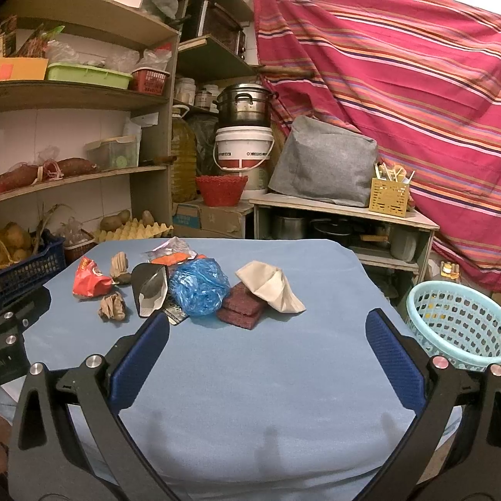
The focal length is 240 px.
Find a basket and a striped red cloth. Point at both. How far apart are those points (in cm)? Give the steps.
Basket: pixel (219, 190), depth: about 95.1 cm
Striped red cloth: pixel (433, 79), depth: about 76.9 cm
Offset in the image plane: about 124.9 cm
Depth offset = 95.1 - 76.9 = 18.2 cm
Straight-line distance = sqrt(offset in the image plane^2 + depth offset^2) = sqrt(124.9^2 + 18.2^2) = 126.2 cm
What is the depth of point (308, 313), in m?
0.35
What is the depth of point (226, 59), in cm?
92.4
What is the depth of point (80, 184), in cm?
73.7
